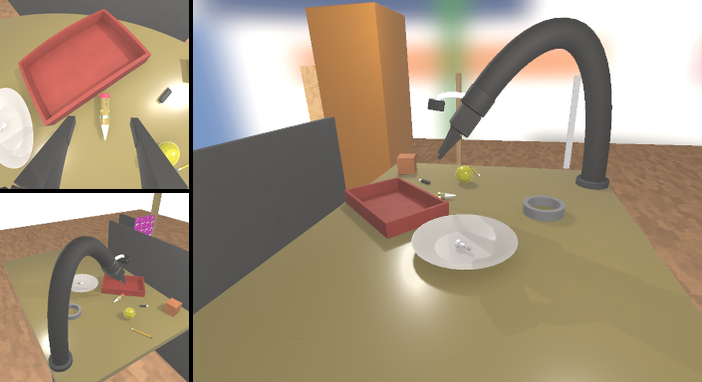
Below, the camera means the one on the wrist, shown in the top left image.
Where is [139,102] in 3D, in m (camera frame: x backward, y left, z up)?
(-0.228, -0.091, -0.016)

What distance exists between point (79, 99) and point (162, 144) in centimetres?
17.3

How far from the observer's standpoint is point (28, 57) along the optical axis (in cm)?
23.6

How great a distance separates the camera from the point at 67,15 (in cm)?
29.1

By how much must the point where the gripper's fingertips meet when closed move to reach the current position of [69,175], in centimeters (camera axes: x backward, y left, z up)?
(-10.4, 6.4, -15.1)

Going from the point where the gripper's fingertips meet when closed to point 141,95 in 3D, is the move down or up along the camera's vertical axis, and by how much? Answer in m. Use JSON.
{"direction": "up", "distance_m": 0.023}

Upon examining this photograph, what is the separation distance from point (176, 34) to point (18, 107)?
29.92 inches

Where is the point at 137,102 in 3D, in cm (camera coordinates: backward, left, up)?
(-22.9, -8.6, -1.6)

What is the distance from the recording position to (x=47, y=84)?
0.828 ft

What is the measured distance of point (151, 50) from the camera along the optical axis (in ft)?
0.807

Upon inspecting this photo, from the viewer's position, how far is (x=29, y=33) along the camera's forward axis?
0.295m

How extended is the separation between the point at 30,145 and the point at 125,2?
640mm

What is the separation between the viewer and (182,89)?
0.222m

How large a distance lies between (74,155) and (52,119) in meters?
0.091

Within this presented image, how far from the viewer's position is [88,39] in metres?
0.263

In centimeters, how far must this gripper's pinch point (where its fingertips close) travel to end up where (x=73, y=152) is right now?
15.6

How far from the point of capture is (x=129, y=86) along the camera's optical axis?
9.30 inches

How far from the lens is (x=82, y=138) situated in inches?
8.95

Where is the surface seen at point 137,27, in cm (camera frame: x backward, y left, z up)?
(-26.1, -11.0, 17.5)

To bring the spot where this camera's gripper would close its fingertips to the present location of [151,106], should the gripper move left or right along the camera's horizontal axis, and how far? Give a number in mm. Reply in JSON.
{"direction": "right", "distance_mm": 109}

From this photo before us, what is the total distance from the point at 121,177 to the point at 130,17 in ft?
2.187

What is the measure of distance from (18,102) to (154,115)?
0.305 m
